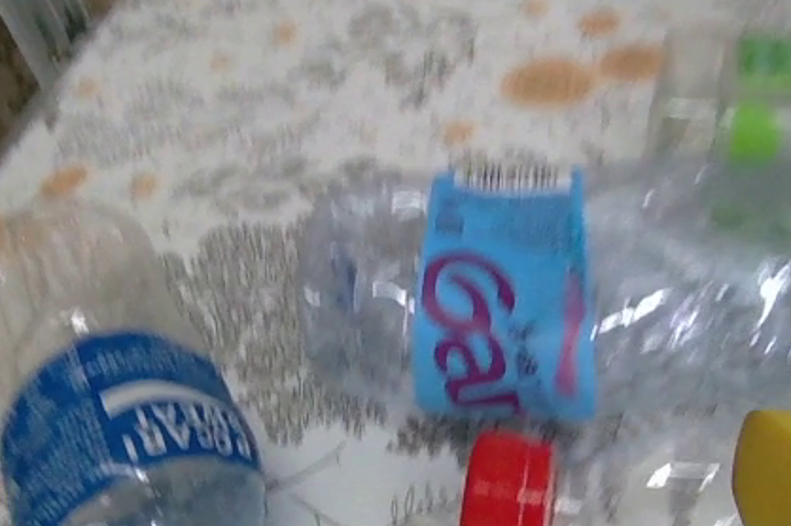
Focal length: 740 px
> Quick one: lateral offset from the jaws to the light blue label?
right: 4.1 cm
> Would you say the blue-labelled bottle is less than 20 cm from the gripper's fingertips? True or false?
true
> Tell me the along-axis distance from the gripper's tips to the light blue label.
9.0 cm
